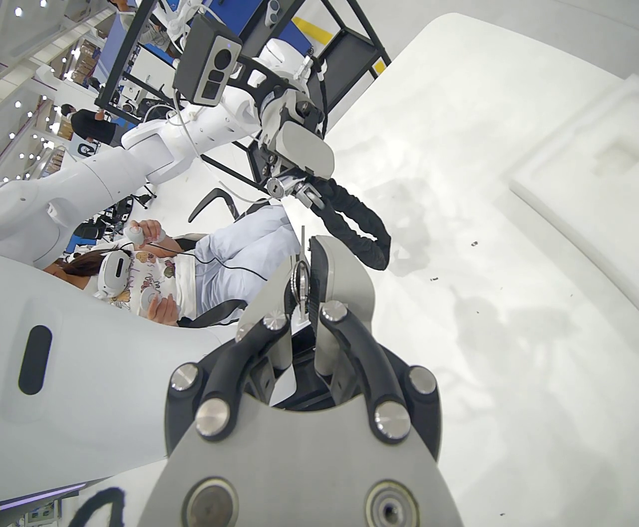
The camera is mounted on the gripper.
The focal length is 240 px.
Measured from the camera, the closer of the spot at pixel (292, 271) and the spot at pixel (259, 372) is the spot at pixel (259, 372).
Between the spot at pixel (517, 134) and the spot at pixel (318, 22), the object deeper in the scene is the spot at pixel (318, 22).
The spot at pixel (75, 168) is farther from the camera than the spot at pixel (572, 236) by 0.086 metres.
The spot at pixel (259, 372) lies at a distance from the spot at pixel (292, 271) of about 0.048 metres.
